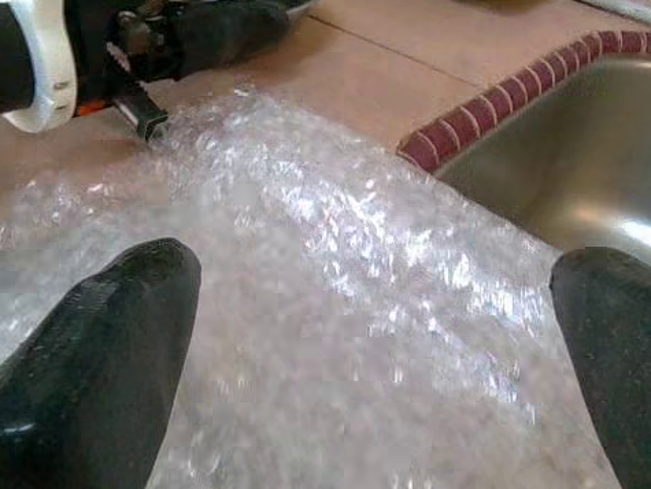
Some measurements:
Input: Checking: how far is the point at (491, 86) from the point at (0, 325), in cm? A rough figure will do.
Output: About 26 centimeters, straight-line.
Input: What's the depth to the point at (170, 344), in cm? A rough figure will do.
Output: Close to 9 centimeters.
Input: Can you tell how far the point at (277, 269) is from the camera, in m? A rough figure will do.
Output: The point at (277, 269) sits about 0.15 meters away.
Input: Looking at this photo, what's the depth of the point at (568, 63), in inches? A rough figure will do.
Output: Roughly 13 inches from the viewpoint.
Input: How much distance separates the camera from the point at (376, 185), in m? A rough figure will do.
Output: Roughly 0.19 meters.
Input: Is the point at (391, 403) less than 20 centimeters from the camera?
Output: yes
